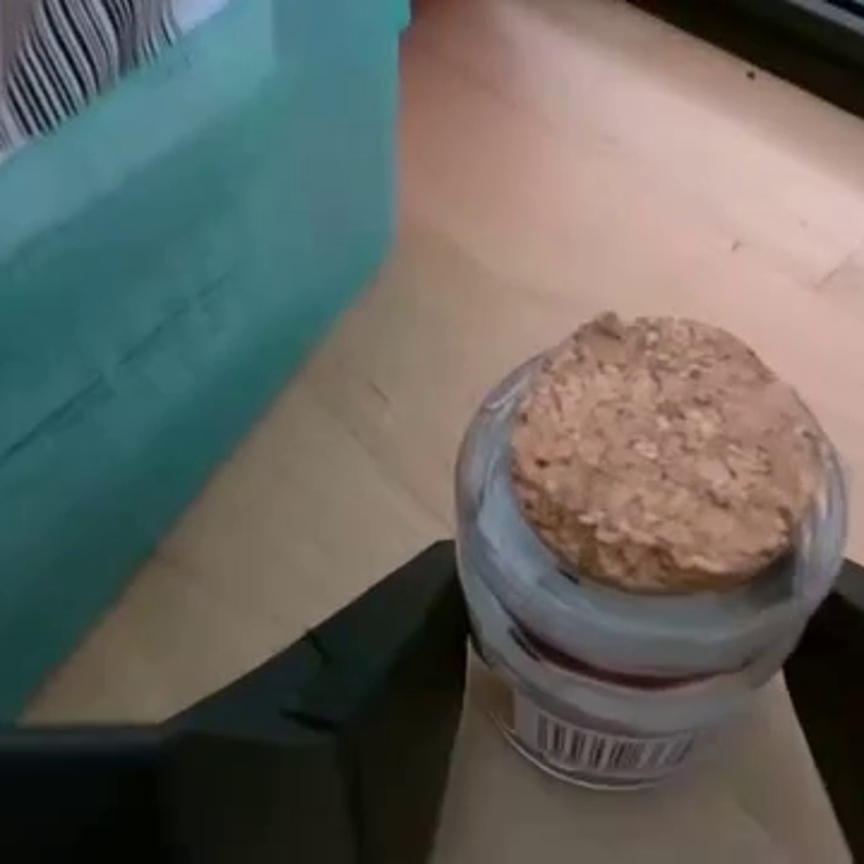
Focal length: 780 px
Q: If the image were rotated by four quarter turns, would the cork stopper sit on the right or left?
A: right
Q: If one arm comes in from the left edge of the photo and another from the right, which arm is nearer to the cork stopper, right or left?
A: right
